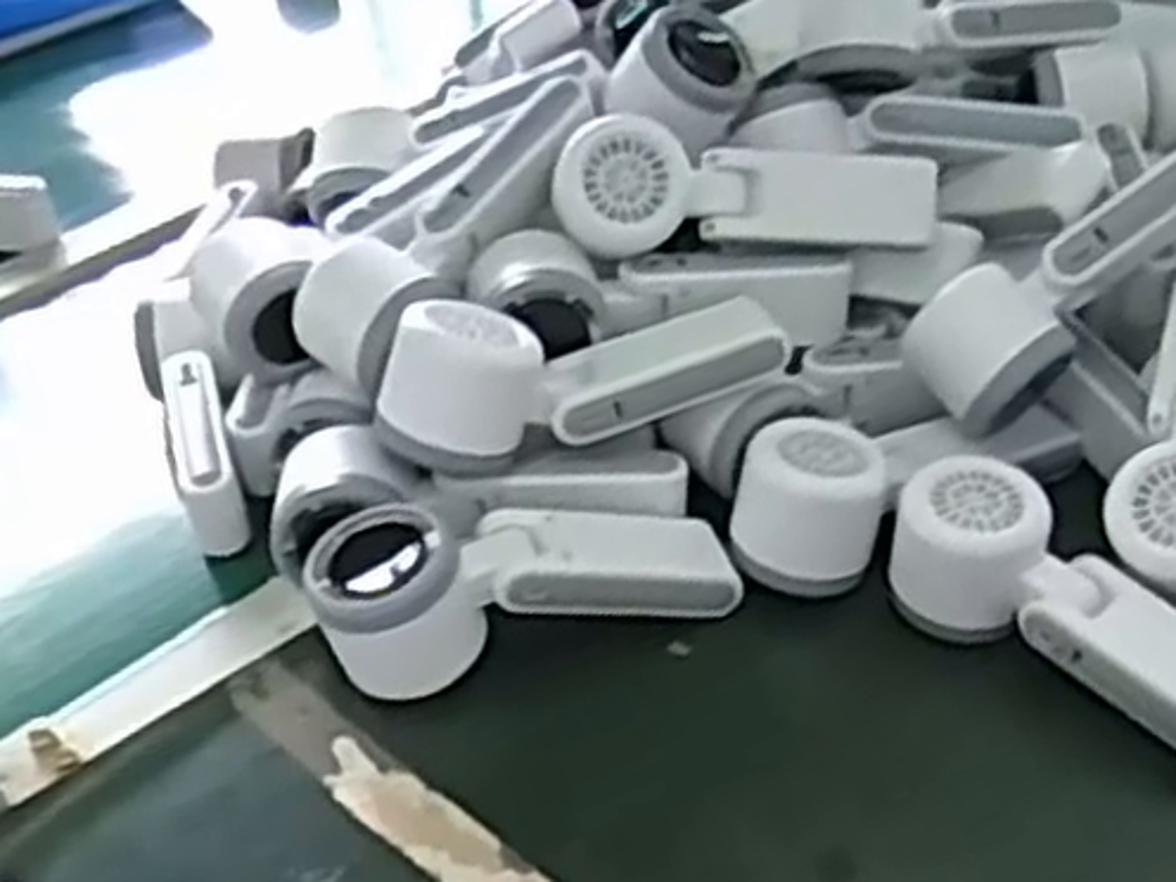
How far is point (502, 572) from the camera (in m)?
0.590
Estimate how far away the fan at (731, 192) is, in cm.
69.7
